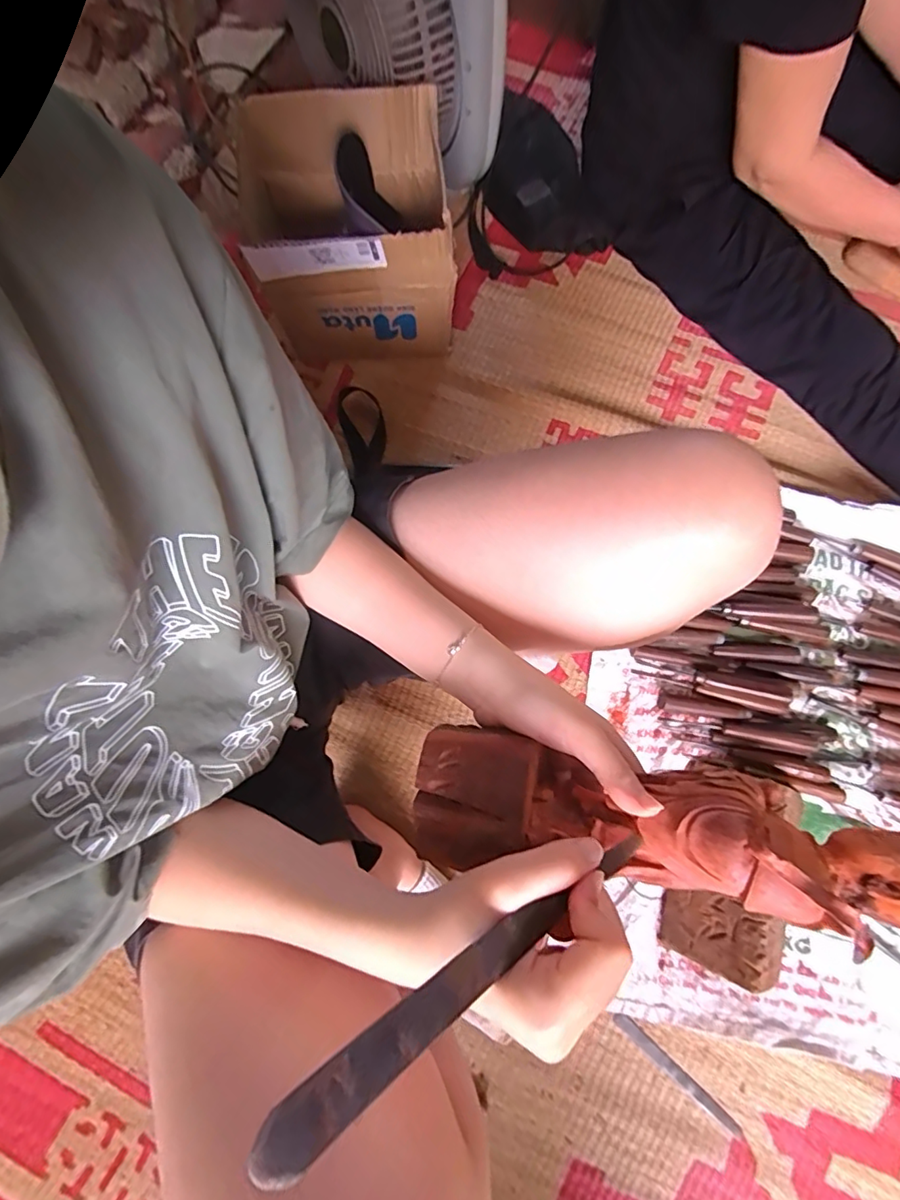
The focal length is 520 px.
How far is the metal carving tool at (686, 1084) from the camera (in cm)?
56.6
